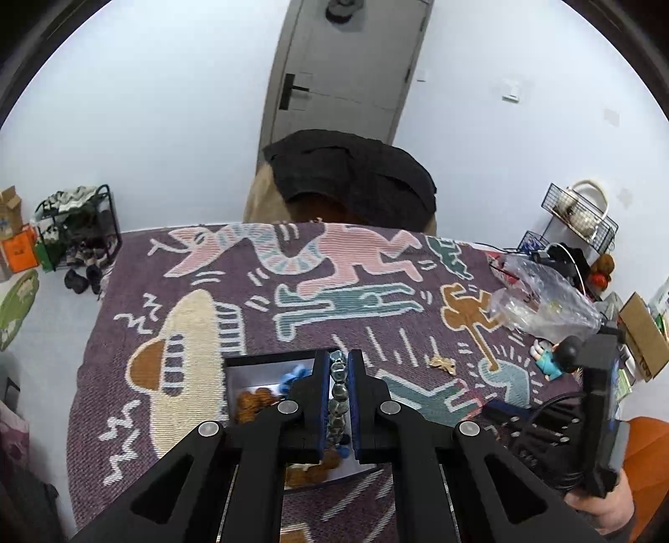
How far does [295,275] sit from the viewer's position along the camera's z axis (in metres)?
0.378

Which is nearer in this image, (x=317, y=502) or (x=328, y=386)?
(x=328, y=386)

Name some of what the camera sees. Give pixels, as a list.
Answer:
- grey bead bracelet [338, 400]

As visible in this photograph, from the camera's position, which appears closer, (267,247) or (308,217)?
(267,247)

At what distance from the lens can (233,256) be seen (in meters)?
0.376

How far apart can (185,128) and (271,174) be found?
1.110m

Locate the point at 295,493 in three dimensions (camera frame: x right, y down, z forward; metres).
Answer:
(-0.035, 0.171, 0.166)

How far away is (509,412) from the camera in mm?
197

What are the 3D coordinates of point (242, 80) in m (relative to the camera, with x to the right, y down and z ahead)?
(-0.523, -1.161, 0.998)

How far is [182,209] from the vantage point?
4.626 ft

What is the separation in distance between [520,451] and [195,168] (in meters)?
1.744

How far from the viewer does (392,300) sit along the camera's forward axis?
38.2cm

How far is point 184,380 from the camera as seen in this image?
217 mm

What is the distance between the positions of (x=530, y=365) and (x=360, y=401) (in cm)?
41.9

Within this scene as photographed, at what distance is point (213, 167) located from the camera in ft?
4.292

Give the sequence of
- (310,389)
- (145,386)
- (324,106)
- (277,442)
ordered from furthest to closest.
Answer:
(324,106), (145,386), (310,389), (277,442)

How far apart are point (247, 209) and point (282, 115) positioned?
1.037 metres

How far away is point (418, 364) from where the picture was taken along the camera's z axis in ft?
0.994
